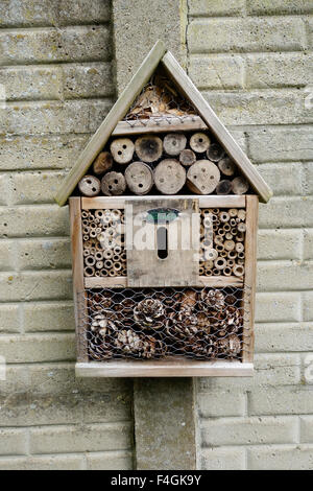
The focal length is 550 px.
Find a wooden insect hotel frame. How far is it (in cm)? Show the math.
Location: (163, 236)
Edges: (160, 42), (166, 374)
Apparent size = √((166 − 160)² + (374 − 42)²) = 332 px
Actual size ≈ 49.4 cm
Distance = focal length × actual size / apparent size = 550 × 49.4 / 332 = 81.8 cm
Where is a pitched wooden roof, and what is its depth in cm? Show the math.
Location: (189, 95)
Edges: (103, 122), (224, 126)
Apparent size = √((224 − 103)² + (126 − 122)²) = 121 px
Actual size ≈ 17.4 cm
Distance = focal length × actual size / apparent size = 550 × 17.4 / 121 = 79.1 cm
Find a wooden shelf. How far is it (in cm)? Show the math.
Location: (163, 369)
Edges: (75, 369), (253, 369)
Apparent size = 253 − 75 = 178 px
Actual size ≈ 27.2 cm
Distance = focal length × actual size / apparent size = 550 × 27.2 / 178 = 84.0 cm
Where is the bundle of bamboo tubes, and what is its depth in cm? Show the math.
Location: (222, 241)
Edges: (221, 275), (223, 209)
Apparent size = √((223 − 221)² + (275 − 209)²) = 66 px
Actual size ≈ 9.8 cm
Distance = focal length × actual size / apparent size = 550 × 9.8 / 66 = 81.7 cm
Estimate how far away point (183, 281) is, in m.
0.82
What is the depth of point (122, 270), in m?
0.83
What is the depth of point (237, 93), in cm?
98.2
